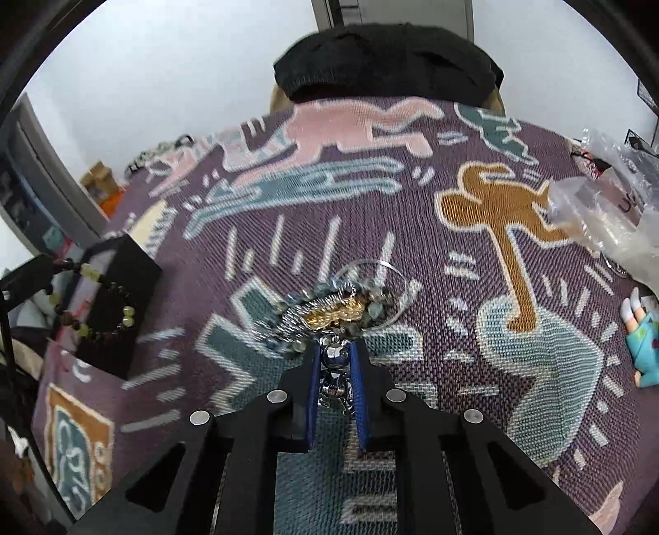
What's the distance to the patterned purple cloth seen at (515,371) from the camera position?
11.5 centimetres
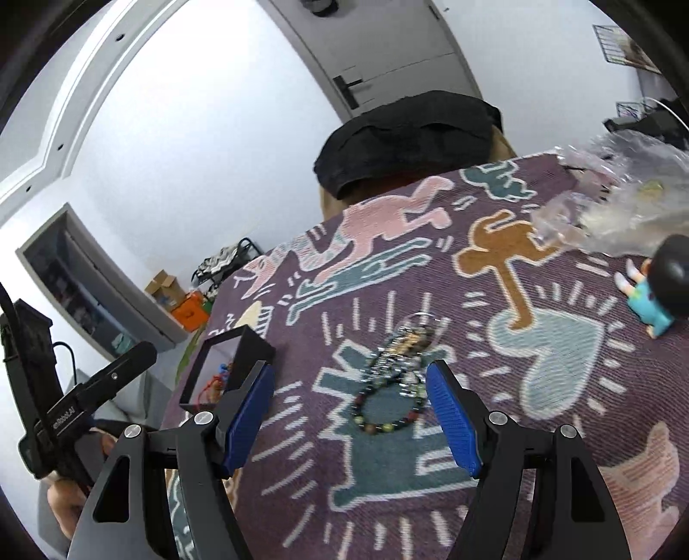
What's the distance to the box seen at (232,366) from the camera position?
27.7 centimetres
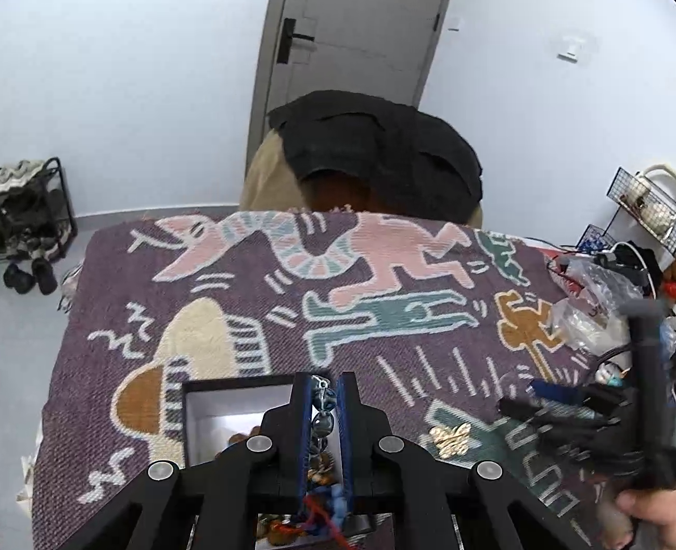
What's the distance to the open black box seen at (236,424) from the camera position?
22.0 centimetres
